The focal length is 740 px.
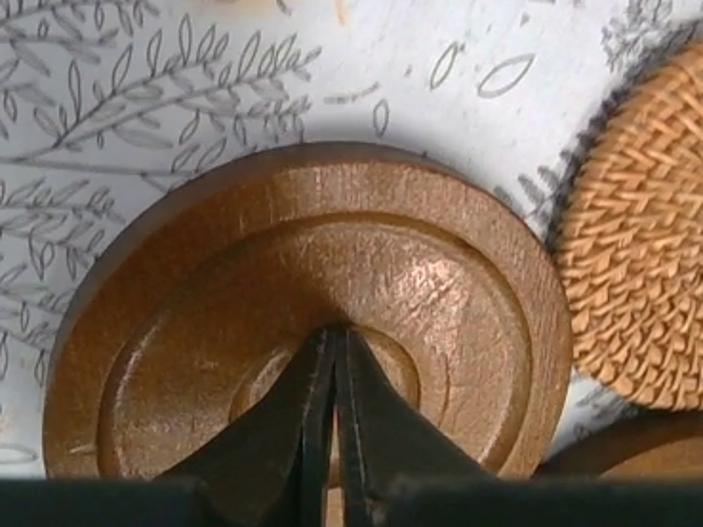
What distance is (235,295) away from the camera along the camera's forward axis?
13.1cm

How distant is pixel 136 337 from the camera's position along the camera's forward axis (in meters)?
0.128

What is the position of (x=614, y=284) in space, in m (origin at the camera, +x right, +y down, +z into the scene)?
(0.058, 0.005, 0.165)

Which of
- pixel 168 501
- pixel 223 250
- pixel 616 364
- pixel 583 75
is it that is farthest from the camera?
pixel 616 364

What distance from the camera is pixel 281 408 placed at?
0.101 metres

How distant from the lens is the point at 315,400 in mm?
105

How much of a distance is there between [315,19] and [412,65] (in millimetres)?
20

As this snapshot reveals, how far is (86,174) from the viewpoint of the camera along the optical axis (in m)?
0.126

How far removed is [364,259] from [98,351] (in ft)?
0.162

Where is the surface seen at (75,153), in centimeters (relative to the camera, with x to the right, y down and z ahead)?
(-4.6, -1.9, 12.4)

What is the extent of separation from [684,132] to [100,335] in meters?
0.123

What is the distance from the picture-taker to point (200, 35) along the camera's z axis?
0.122 meters

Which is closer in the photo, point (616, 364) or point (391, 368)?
point (391, 368)

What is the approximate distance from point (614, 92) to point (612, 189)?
0.020m

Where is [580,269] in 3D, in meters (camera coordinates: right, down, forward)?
(0.049, 0.001, 0.159)

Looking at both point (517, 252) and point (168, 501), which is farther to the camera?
point (517, 252)

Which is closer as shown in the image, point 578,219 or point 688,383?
point 578,219

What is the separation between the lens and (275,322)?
136 mm

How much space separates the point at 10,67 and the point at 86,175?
0.82 inches

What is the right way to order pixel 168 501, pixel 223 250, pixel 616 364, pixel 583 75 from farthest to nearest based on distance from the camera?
pixel 616 364 > pixel 583 75 > pixel 223 250 > pixel 168 501

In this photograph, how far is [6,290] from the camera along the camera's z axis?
0.129 metres

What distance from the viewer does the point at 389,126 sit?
139 mm
